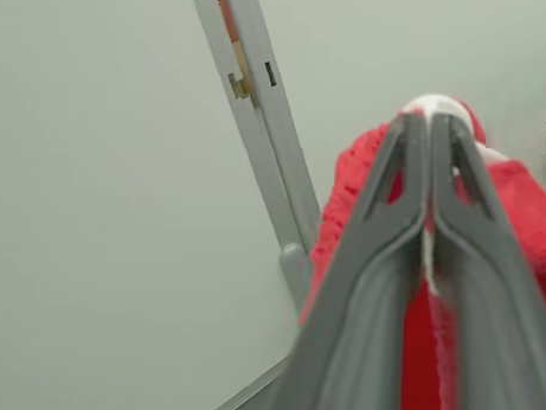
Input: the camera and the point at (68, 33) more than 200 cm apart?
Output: No.
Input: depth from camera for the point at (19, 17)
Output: 66.1 cm.
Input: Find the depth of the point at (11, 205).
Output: 70.2 cm.
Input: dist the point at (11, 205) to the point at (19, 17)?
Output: 20.2 cm.
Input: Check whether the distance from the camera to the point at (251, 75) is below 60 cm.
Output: No.
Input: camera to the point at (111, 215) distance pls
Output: 75.5 cm.
